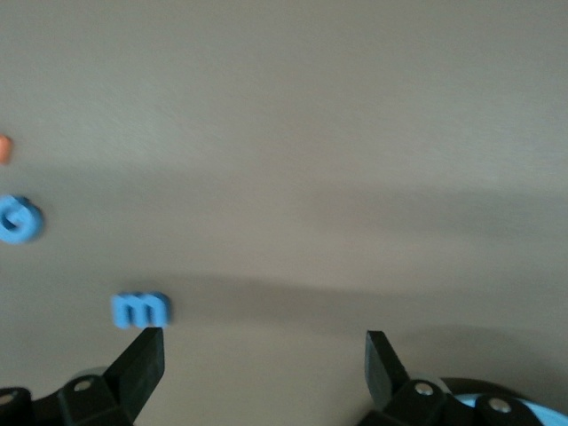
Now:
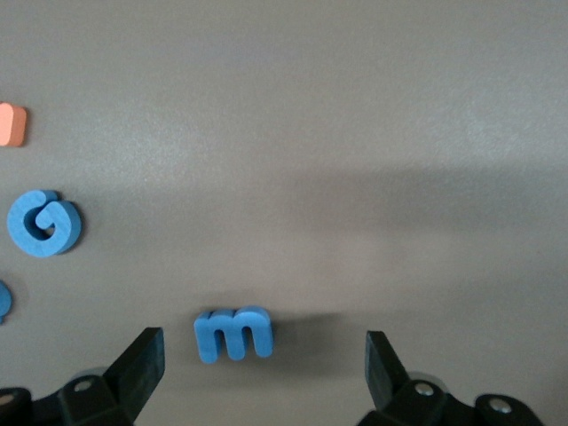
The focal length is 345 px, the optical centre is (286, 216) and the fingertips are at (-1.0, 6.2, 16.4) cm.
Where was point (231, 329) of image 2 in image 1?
[138, 307]
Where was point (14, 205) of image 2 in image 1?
out of view
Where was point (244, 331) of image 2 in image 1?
[147, 309]
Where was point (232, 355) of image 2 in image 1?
[137, 324]
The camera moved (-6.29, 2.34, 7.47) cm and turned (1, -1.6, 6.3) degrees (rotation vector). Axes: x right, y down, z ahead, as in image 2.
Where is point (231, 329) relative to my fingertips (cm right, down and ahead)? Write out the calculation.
Same point in image 1: (138, 307)
Lens distortion: small
Corrected for the turn = (138, 307) rotated by (-1, 1.6, -6.3) degrees = (160, 328)
Parallax in x = 160 - 231 = -71 px
Pixels from centre = 160 - 286 = -126 px
Depth = (focal length × move right - pixels from centre × move ahead) / parallax = (345 × (-6.29) - (-126) × 7.47) / (-71) = (-2170.05 - (-941.22)) / (-71) = -1228.83 / (-71) = 17.3 cm
Right of the camera = (x - centre x) × depth / focal length = (231 - 286) × 17.3 / 345 = -2.8 cm
Down from the camera = (y - centre y) × depth / focal length = (329 - 216) × 17.3 / 345 = 5.7 cm
From the fingertips = (right, down, depth) - fingertips = (-2.8, 5.7, 17.3) - (-1.0, 6.2, 16.4) = (-1.8, -0.5, 0.9) cm
Is that point where the fingertips would close? maybe
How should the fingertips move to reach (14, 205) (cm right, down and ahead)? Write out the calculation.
Same point in image 1: out of view, so can't triangulate
Depth ≈ 16.4 cm
Right of the camera ≈ -13.1 cm
Down from the camera ≈ -0.5 cm
From the fingertips = (right, down, depth) - fingertips = (-13.1, -0.5, 16.4) - (-1.0, 6.2, 16.4) = (-12.1, -6.7, 0.0) cm
Is that point where the fingertips would close? no
